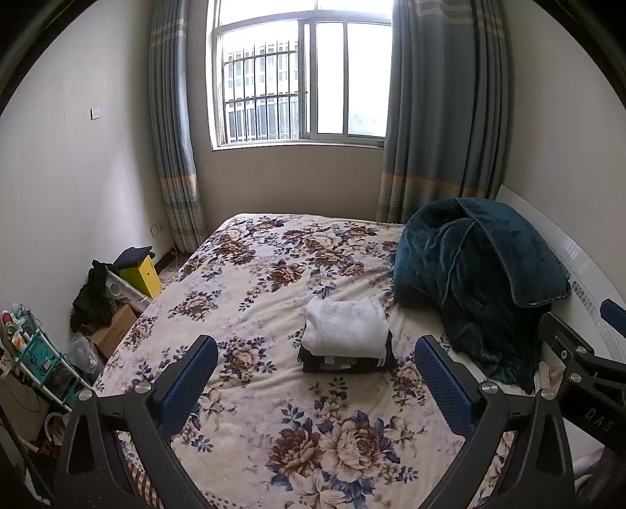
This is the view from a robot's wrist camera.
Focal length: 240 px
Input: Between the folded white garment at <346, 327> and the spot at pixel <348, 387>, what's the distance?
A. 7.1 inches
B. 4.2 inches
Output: A. 7.1 inches
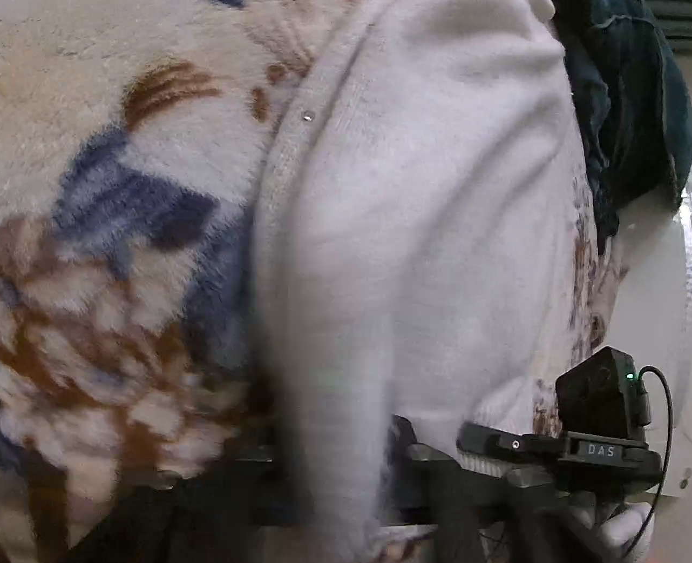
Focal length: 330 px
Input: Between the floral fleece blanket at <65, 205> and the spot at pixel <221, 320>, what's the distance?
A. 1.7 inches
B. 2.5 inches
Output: B. 2.5 inches
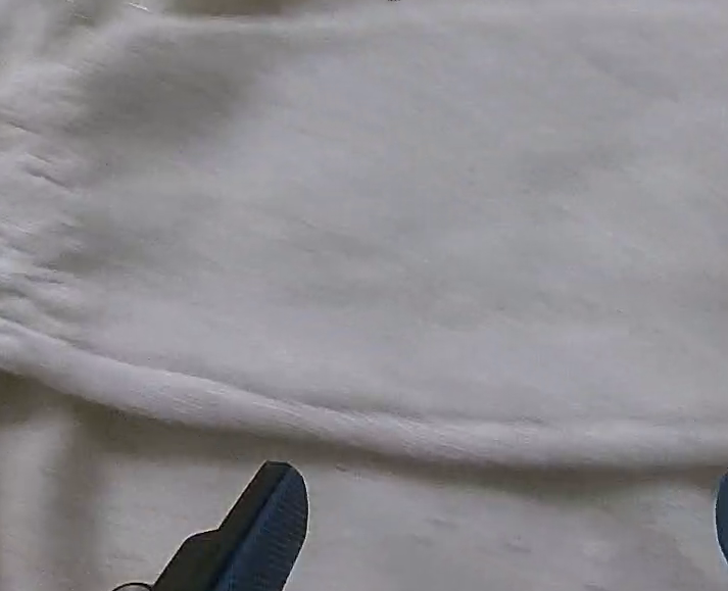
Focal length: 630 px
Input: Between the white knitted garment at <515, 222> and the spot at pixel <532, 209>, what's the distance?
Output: 0.2 inches
